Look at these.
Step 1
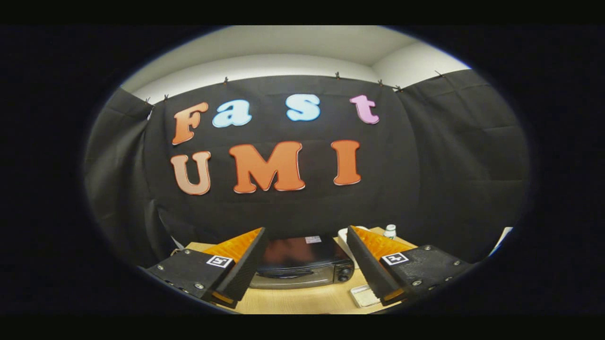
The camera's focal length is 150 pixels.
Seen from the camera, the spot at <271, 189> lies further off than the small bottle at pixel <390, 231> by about 0.263 m.
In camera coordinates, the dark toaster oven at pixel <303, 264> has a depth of 0.372 m.
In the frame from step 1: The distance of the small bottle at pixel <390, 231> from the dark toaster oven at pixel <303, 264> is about 0.382 m.
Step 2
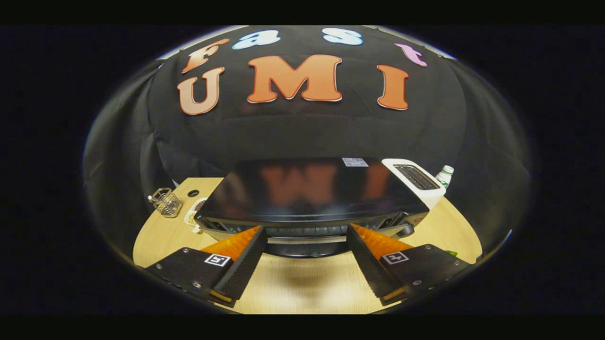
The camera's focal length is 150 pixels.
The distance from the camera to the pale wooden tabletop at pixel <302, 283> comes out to 0.251 m.
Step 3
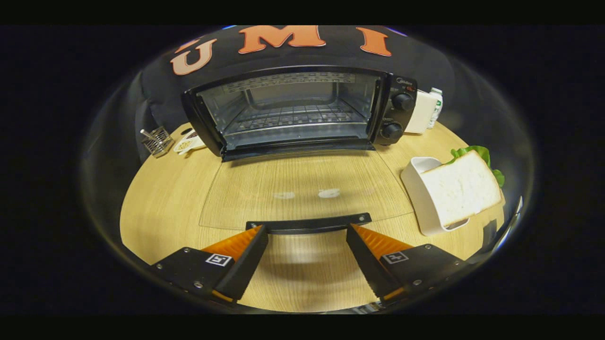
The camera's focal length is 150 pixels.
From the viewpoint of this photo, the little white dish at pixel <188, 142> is 0.384 m away.
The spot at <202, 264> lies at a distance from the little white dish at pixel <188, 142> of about 0.487 m.
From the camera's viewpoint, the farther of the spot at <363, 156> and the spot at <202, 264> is the spot at <363, 156>.
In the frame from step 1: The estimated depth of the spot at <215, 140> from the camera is 0.733 m.
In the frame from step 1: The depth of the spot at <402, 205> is 0.913 m.
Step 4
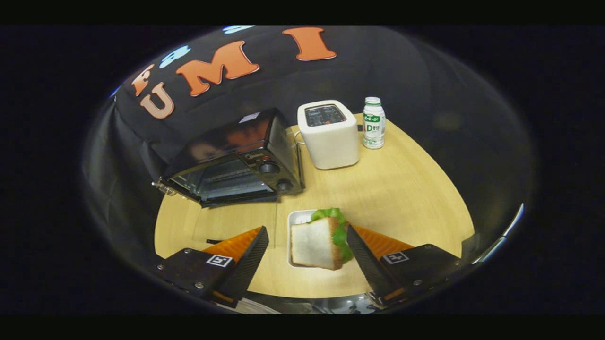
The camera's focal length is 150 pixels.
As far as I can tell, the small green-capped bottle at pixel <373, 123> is 0.366 m from the camera.
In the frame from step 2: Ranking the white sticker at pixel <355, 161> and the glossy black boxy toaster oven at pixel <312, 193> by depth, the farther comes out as the white sticker.
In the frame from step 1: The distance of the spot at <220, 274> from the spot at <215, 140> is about 0.862 m.
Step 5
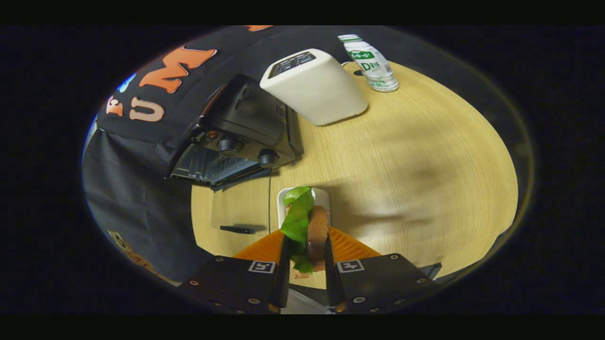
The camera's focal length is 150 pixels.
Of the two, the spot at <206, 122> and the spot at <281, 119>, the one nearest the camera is the spot at <206, 122>.
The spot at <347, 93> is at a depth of 0.211 m.
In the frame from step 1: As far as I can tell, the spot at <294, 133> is 0.794 m from the camera.
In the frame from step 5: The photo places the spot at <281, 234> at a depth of 0.125 m.
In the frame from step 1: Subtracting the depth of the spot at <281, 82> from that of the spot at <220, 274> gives -0.718 m.
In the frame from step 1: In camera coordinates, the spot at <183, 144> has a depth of 0.699 m.
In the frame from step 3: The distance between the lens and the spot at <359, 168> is 0.263 m.
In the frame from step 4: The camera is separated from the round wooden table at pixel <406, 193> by 0.329 m.
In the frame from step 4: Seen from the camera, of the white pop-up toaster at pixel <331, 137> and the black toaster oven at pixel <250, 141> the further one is the white pop-up toaster.
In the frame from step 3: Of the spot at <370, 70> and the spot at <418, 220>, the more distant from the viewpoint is the spot at <418, 220>.
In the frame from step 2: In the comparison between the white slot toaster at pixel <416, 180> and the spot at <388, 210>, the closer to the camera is the spot at <388, 210>.
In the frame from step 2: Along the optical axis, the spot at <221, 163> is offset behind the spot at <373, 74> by 0.243 m.
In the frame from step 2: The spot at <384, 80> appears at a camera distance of 0.473 m.
